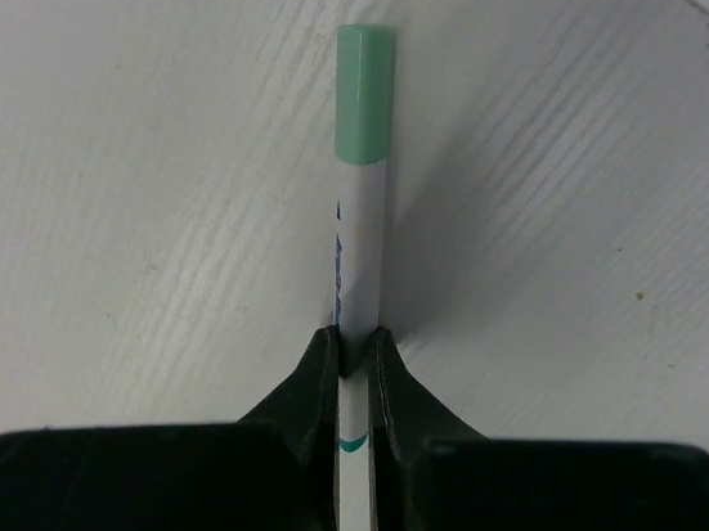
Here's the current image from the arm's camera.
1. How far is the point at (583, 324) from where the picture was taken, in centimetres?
About 14.3 cm.
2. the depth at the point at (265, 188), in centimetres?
About 13.8 cm.
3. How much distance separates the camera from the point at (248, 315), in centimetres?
About 15.5 cm.
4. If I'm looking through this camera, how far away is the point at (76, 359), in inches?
About 6.7 in.
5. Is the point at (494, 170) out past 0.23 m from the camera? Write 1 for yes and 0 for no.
0
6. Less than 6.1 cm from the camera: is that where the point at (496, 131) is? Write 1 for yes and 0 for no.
0
